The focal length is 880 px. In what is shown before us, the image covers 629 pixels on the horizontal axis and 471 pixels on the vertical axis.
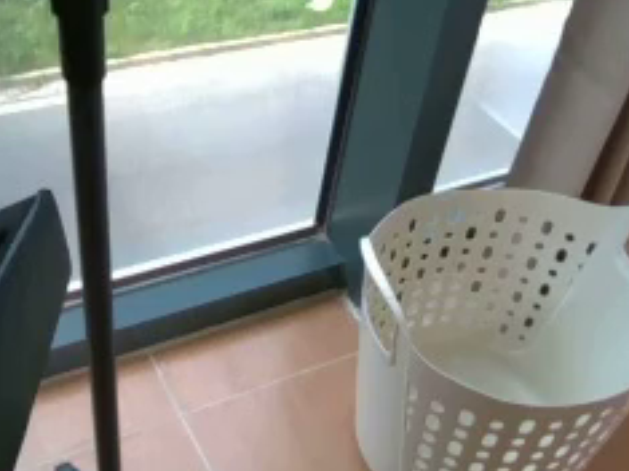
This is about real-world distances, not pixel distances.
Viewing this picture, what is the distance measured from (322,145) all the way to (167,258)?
31.9cm

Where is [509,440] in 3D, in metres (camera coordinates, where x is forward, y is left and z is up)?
(0.975, -0.220, -0.230)

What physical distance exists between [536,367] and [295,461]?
14.82 inches

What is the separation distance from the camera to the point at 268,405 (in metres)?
1.299

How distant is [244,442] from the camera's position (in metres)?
1.244

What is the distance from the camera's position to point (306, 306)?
146.4cm

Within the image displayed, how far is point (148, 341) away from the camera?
1.365 meters

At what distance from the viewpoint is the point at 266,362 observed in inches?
53.63

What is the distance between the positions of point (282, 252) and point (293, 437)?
36.1cm

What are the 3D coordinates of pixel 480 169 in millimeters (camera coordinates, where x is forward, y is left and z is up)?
(1601, -304, 120)

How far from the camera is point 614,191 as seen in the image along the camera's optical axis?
126.1 cm

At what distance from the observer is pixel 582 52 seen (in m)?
1.124

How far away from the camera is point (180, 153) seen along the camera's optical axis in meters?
1.359

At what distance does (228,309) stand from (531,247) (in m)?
0.496

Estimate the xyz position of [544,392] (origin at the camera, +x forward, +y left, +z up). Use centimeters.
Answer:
(126.4, -33.5, -22.8)

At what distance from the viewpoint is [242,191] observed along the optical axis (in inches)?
57.50

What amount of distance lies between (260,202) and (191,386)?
352 mm
